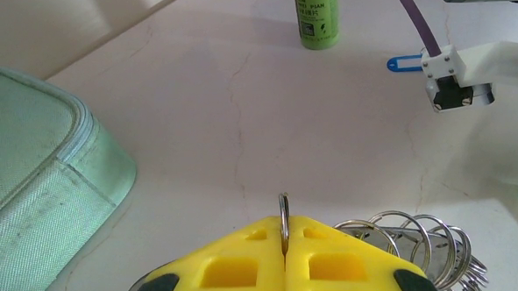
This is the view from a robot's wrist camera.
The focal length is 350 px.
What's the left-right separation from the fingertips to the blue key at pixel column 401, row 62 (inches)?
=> right by 5.2 in
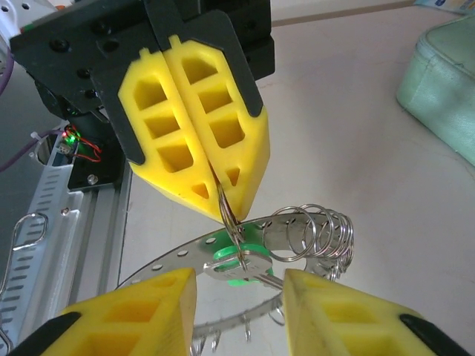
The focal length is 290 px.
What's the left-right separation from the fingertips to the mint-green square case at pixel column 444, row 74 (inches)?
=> right by 9.4 in
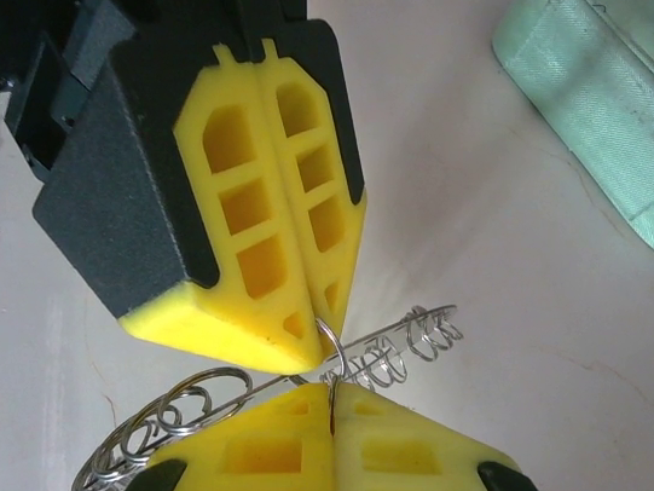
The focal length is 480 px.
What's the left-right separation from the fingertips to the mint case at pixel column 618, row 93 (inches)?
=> right by 7.6 in
